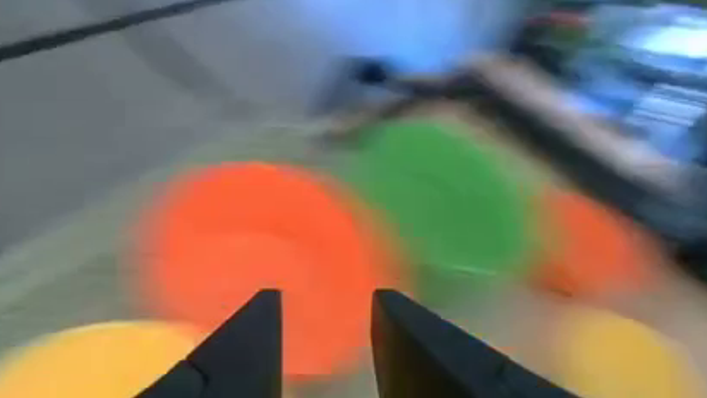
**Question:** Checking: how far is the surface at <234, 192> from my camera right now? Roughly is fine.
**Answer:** 0.28 metres

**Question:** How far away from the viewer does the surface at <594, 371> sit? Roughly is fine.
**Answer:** 0.53 metres

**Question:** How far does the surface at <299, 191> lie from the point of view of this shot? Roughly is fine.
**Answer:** 0.30 metres

